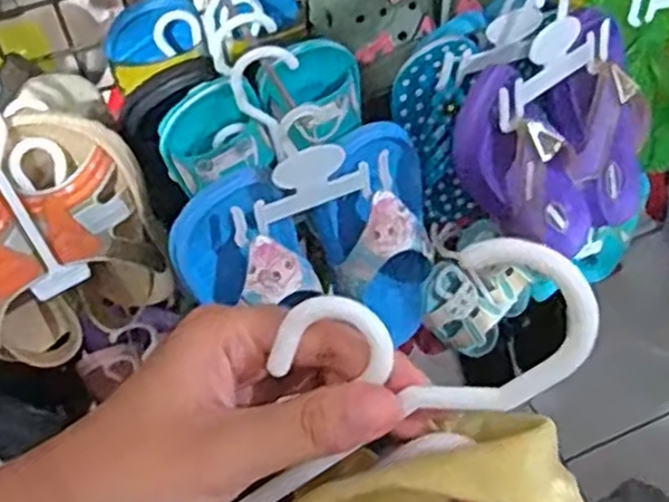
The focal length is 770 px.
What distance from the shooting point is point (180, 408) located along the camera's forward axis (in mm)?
233

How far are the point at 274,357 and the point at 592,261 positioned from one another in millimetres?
811

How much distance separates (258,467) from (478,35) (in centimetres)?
43.0

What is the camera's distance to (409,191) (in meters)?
0.574

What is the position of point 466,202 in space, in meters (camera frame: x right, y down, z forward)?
(0.110, -0.040, 0.638)

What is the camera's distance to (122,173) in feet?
1.769

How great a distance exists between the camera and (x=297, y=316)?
0.765 feet

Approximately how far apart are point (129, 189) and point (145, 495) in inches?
13.98

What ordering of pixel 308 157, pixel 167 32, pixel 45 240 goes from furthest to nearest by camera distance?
pixel 167 32 > pixel 45 240 > pixel 308 157

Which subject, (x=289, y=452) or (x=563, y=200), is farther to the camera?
(x=563, y=200)

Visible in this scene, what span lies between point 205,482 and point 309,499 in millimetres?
38

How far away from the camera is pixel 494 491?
21.7 cm

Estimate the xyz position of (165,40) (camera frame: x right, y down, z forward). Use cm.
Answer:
(-13.1, -16.3, 59.2)

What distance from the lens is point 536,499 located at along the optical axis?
21.6 centimetres

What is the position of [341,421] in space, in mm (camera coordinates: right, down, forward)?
(2, 50, 227)

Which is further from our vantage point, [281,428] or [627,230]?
[627,230]

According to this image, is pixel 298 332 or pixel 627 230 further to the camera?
pixel 627 230

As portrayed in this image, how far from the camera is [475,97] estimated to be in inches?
19.97

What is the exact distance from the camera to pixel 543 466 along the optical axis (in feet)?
0.718

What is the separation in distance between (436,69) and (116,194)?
0.809 ft

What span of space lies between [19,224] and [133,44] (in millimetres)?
171

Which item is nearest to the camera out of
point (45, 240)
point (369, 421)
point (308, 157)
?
point (369, 421)

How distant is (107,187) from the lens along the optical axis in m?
0.537
